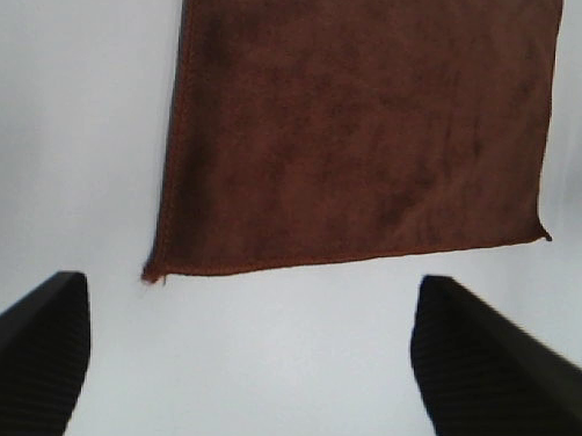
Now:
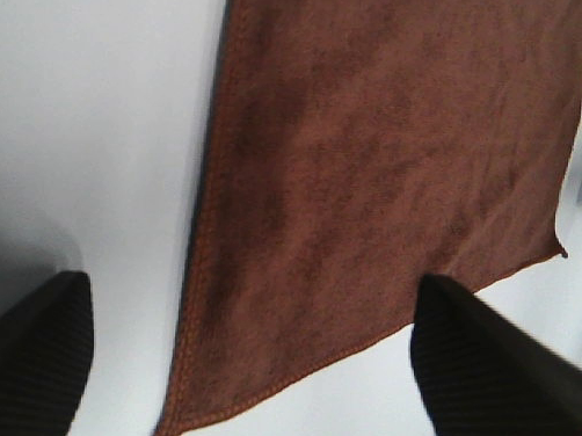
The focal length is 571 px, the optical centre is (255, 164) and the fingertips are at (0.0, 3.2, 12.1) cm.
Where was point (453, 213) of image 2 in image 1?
[416, 165]
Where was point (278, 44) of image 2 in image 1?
out of view
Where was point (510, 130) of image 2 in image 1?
[469, 104]
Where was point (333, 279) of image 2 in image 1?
[298, 187]
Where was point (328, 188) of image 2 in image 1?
[287, 107]
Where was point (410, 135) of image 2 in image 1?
[362, 81]
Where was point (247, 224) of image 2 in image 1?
[216, 114]
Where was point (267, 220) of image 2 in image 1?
[233, 117]
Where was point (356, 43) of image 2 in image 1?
out of view
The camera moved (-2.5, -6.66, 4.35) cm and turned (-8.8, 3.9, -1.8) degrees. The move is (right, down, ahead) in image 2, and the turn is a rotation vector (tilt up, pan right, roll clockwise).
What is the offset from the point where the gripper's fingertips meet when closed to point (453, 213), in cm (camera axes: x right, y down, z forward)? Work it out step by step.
Match in image 1: (416, 165)
Lens distortion: small
With the camera's turn undone = (416, 165) rotated by (8.8, -3.9, 1.8) degrees = (377, 82)
Disparity in y = 82 - 213 = -131 px
Pixels from centre = 82 - 164 = -82 px
Depth = (focal length * move down - pixels from centre * move ahead) / disparity = (571 * (-6.66) - (-82) * 4.35) / (-131) = (-3802.86 - (-356.7)) / (-131) = -3446.16 / (-131) = 26.3 cm
Right of the camera = (x - centre x) * depth / focal length = (453 - 255) * 26.3 / 571 = 9.1 cm
Down from the camera = (y - centre y) * depth / focal length = (213 - 164) * 26.3 / 571 = 2.3 cm
Offset = (right, down, depth) - fingertips = (9.1, 2.3, 26.3) - (0.0, 3.2, 12.1) = (9.1, -0.9, 14.2) cm
Between the fingers? no
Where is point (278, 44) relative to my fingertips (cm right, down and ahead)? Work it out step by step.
Match in image 1: out of view, so can't triangulate
Estimated depth ~ 15.2 cm
Right of the camera = (x - centre x) * depth / focal length = (278 - 255) * 15.2 / 571 = 0.6 cm
Down from the camera = (y - centre y) * depth / focal length = (44 - 164) * 15.2 / 571 = -3.2 cm
Offset = (right, down, depth) - fingertips = (0.6, -3.2, 15.2) - (0.0, 3.2, 12.1) = (0.6, -6.4, 3.1) cm
Between the fingers? no
